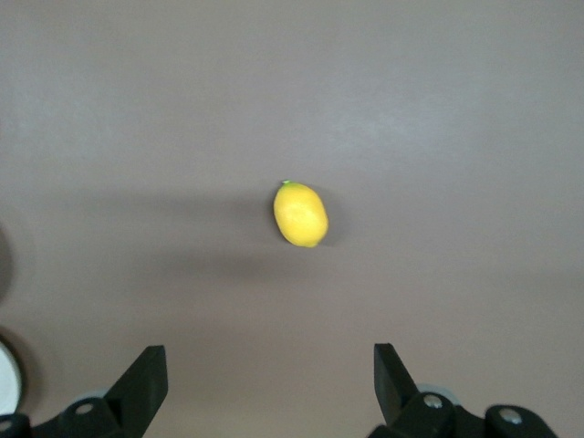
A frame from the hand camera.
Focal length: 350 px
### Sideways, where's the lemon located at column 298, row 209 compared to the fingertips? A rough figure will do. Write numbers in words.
right: nineteen millimetres

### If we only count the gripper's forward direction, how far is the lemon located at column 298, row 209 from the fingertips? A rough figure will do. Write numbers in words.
two hundred seventy millimetres

